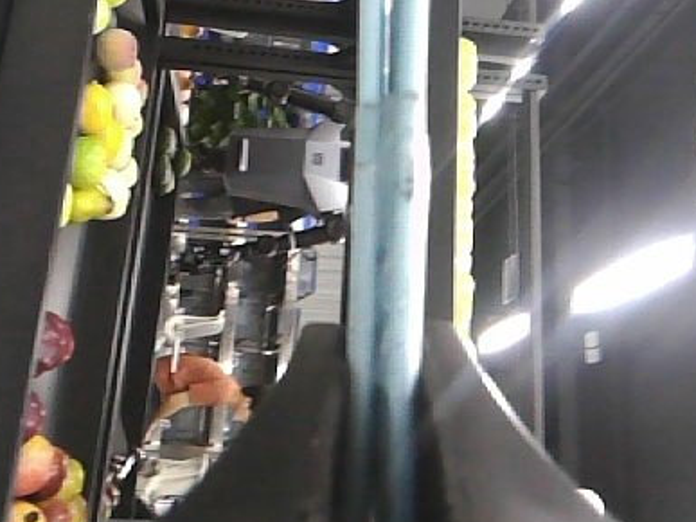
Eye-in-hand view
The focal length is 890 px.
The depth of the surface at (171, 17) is 196.0 centimetres.
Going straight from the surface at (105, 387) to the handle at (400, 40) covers 161.6 centimetres.
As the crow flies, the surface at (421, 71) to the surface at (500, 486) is 6.4 centimetres.
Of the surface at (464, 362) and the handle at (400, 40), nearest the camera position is the surface at (464, 362).
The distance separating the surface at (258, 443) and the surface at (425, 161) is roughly 5.1 centimetres.
